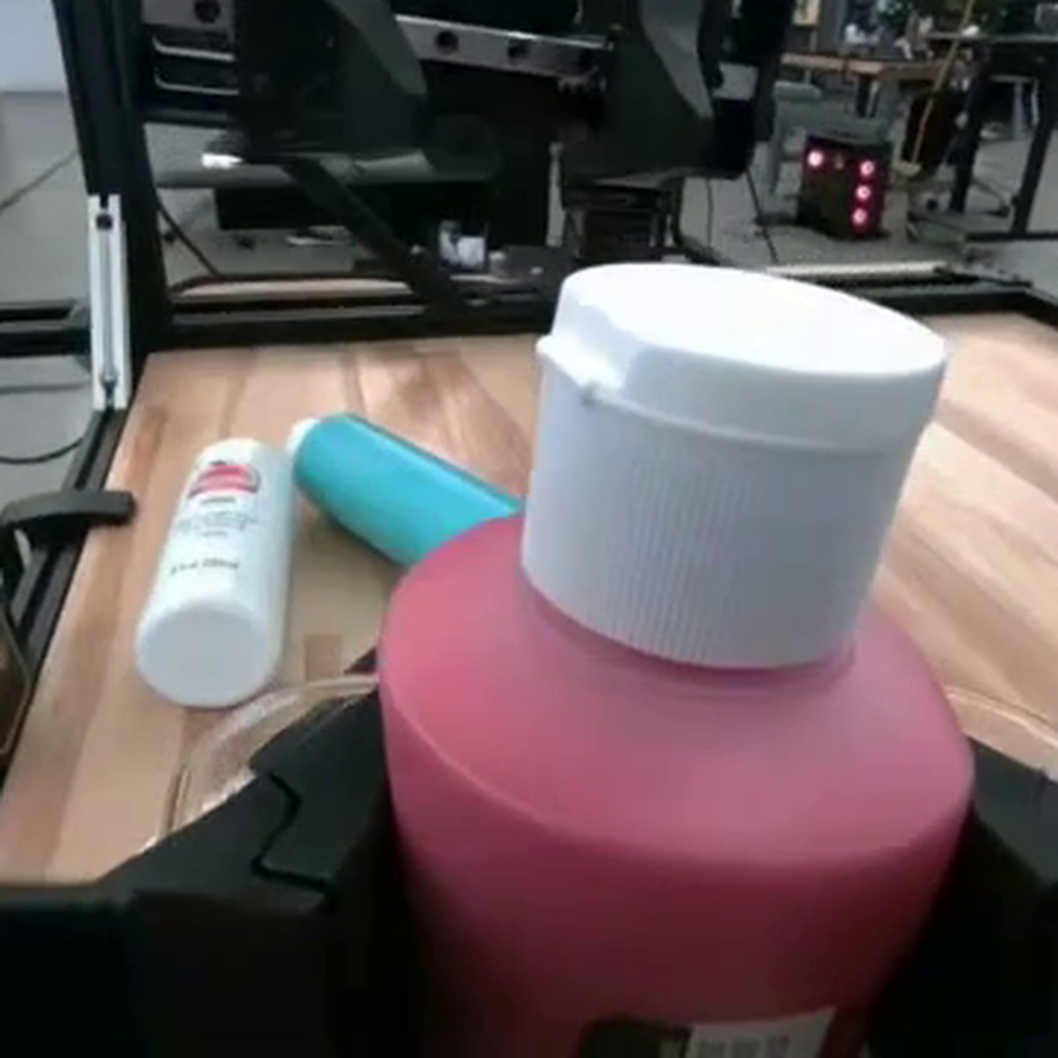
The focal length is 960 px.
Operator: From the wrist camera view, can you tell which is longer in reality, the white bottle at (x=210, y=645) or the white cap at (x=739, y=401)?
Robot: white bottle
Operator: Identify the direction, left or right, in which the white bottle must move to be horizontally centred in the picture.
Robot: right
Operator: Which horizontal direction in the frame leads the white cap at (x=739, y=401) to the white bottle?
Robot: left
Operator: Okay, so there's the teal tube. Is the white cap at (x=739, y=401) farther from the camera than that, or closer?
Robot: closer
